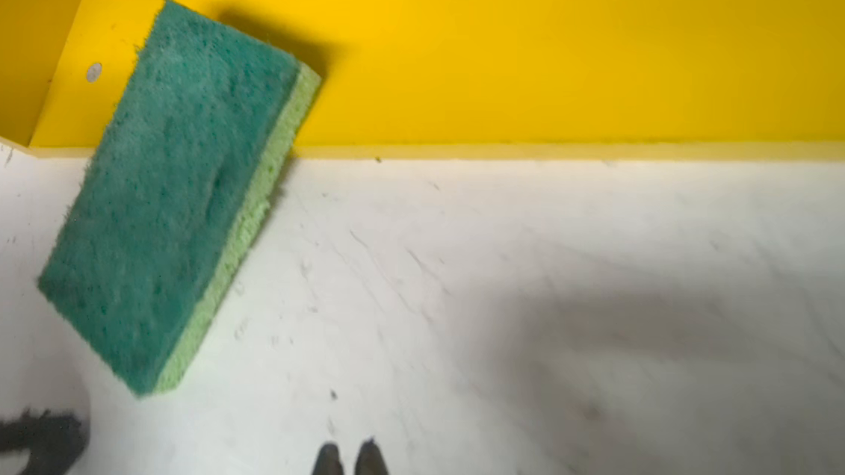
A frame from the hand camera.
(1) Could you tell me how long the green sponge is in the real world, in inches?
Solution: 4.5 inches
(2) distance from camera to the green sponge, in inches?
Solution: 6.7 inches
